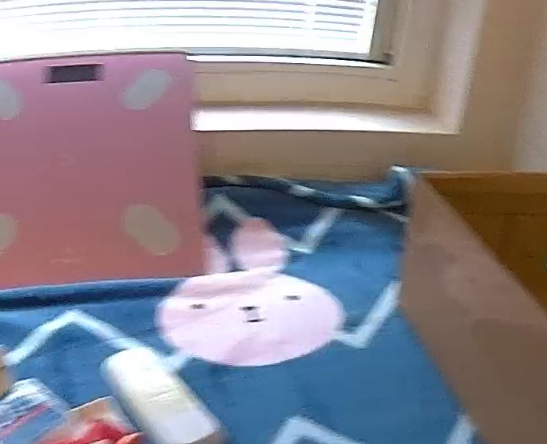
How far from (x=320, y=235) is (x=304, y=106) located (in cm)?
19.3

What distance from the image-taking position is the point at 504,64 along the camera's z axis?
673mm

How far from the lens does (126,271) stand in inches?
21.03

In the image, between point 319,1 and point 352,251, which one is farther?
point 319,1

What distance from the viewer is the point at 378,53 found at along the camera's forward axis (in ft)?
2.444

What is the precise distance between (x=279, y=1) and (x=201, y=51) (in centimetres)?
11.0

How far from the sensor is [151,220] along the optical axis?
559 millimetres

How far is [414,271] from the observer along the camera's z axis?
1.584 feet

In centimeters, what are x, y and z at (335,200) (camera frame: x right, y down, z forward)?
(6.6, -2.4, 64.1)

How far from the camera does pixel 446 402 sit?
1.360 ft

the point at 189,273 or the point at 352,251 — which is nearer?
the point at 189,273

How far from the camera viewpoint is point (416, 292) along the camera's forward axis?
1.573 feet

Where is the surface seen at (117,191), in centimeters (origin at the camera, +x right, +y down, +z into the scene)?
(-15.0, -3.2, 56.3)

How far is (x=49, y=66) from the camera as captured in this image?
59.7 cm

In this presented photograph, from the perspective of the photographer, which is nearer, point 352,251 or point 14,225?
point 14,225

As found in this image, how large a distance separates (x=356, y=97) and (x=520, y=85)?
20.7 centimetres

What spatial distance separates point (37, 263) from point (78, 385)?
0.156 metres

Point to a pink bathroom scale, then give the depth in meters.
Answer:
(74,178), 0.558 meters

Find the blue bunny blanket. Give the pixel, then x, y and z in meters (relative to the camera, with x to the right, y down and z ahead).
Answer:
(338,386), at (0.047, 0.120, 0.426)
